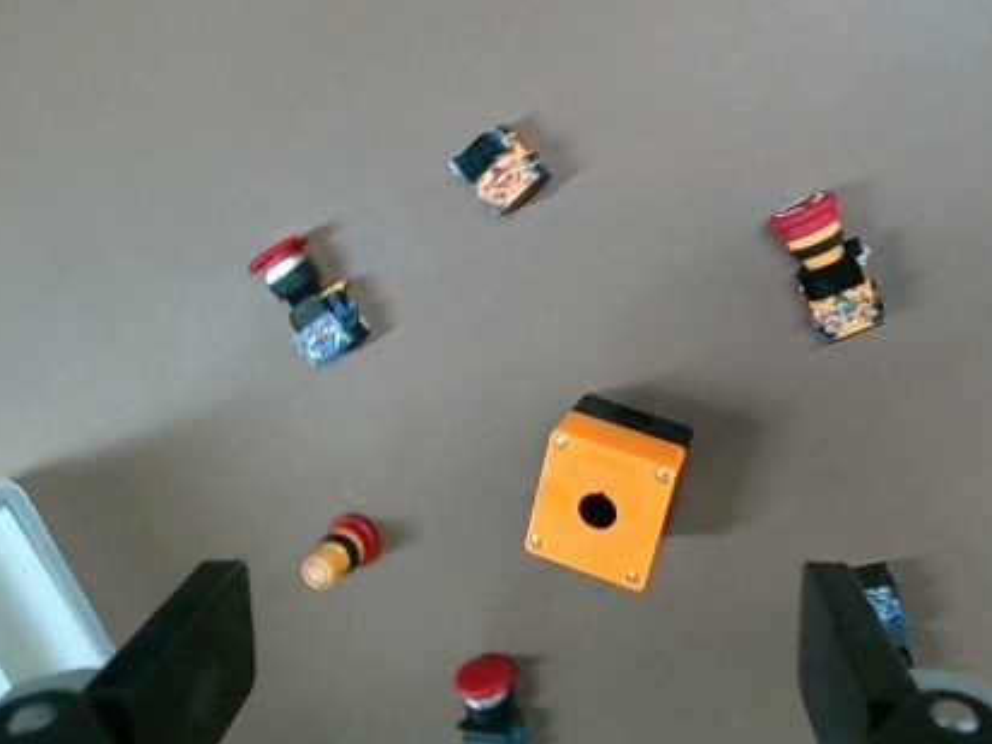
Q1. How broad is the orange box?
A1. The orange box: about 75 millimetres.

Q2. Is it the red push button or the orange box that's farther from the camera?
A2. The red push button, it's more distant.

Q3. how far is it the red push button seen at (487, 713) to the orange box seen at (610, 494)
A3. I get 209 millimetres.

